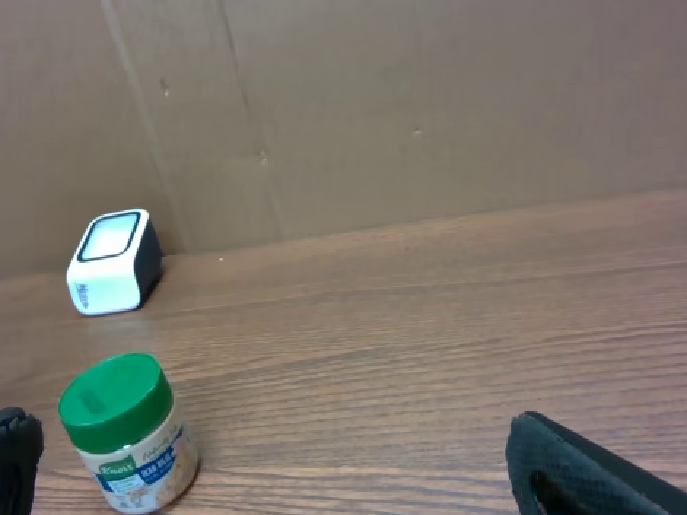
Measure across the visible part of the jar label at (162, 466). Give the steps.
True size ≈ 6.0 cm
Edge pixels: (108, 499), (194, 447)
Apparent size = √((194 − 108)² + (499 − 447)²) = 100 px
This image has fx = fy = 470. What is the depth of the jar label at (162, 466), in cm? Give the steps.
Distance = focal length × true size / apparent size = 470 × 6.0 / 100 = 28.2 cm
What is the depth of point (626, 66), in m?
0.49
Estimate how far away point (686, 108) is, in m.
0.50
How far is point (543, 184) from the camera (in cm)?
56.3
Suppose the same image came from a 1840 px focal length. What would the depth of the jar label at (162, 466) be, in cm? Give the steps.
Distance = focal length × true size / apparent size = 1840 × 6.0 / 100 = 110.4 cm
